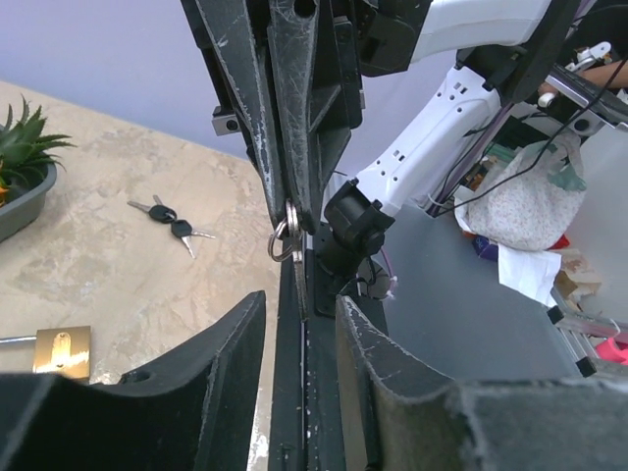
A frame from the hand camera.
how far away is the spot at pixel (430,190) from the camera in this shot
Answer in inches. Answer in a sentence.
The camera sees the spot at pixel (430,190) at a depth of 33.7 inches.

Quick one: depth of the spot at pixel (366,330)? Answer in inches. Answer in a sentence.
The distance between the lens and the spot at pixel (366,330) is 4.1 inches.

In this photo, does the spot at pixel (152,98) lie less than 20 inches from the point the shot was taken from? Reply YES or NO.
NO.

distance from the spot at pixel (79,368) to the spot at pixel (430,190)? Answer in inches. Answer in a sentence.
The Euclidean distance from the spot at pixel (79,368) to the spot at pixel (430,190) measures 28.6 inches.

